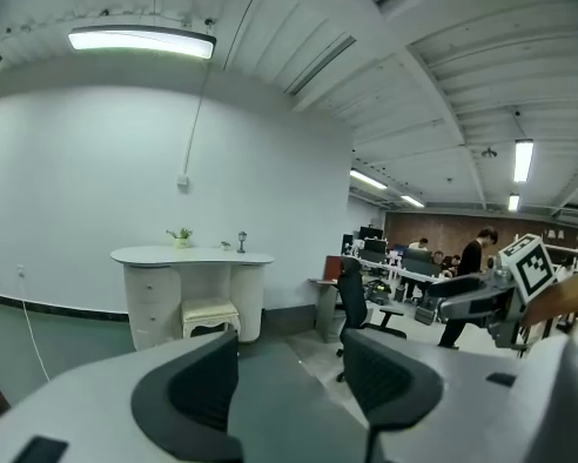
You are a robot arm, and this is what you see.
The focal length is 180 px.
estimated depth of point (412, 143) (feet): 8.2
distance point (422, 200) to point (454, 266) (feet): 8.3
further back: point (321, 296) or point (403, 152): point (403, 152)
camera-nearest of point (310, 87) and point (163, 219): point (163, 219)
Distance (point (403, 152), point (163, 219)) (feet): 12.6
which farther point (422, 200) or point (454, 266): point (422, 200)
